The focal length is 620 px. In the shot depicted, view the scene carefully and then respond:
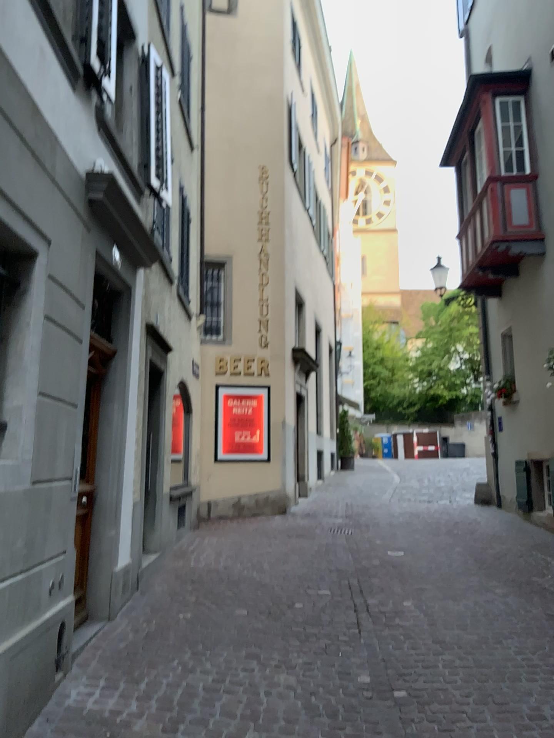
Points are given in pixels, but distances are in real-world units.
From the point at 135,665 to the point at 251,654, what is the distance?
74cm

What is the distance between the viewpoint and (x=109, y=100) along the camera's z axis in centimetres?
415

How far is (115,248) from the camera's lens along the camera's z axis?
14.4ft

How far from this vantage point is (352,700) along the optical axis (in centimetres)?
346

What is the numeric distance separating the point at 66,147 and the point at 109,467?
2354 millimetres

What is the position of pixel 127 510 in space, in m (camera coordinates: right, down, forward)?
(-1.20, 1.14, 4.93)

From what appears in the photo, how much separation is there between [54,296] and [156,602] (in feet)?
8.98

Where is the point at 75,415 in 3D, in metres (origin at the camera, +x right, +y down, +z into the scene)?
(-1.21, 0.29, 3.71)

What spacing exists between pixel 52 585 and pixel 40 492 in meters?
0.59

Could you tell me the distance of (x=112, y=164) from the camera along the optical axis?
4297 mm

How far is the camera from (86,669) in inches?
144

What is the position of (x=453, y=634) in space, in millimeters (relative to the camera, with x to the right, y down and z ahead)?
(1263, 1932, 4484)

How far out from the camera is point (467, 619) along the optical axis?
4.76 m

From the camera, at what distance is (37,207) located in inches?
116

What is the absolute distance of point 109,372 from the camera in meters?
4.75

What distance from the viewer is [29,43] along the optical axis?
9.34 feet

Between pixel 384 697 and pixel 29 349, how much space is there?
8.85 feet
